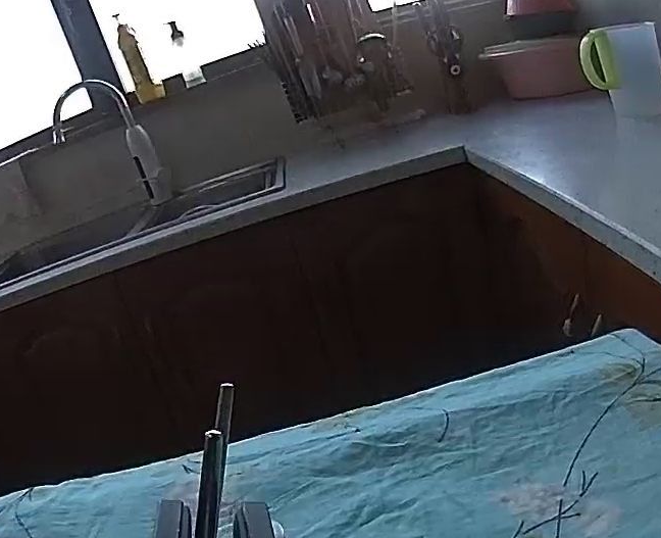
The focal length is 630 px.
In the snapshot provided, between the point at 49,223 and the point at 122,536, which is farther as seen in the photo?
the point at 49,223

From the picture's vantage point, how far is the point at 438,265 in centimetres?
119.8

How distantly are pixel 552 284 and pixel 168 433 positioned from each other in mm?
852

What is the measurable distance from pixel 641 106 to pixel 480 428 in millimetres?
828

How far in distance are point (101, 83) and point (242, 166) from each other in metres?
0.431

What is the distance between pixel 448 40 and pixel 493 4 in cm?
22.4

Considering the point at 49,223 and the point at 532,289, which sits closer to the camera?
the point at 532,289

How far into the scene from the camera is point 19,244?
5.408ft

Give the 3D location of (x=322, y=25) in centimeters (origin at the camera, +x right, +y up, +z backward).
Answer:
(0.3, 57.2, -140.3)

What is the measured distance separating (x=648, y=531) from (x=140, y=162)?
1.418 m

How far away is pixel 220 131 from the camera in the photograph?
161.6cm

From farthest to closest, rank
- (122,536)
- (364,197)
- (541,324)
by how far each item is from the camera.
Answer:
(364,197) → (541,324) → (122,536)

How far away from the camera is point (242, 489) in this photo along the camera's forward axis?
44.1cm

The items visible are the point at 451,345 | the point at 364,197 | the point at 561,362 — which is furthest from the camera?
the point at 451,345

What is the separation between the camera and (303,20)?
138.8cm

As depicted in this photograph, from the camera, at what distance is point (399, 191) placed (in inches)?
45.39

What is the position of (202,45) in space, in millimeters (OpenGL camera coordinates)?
(-343, 655, -1719)

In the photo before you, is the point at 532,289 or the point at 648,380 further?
the point at 532,289

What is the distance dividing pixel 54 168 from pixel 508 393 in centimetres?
150.0

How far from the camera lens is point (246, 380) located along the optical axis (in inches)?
49.36

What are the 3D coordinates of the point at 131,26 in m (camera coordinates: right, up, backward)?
(-0.503, 0.670, -1.549)

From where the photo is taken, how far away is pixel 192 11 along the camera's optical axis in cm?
170.2

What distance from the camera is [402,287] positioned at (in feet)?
3.964
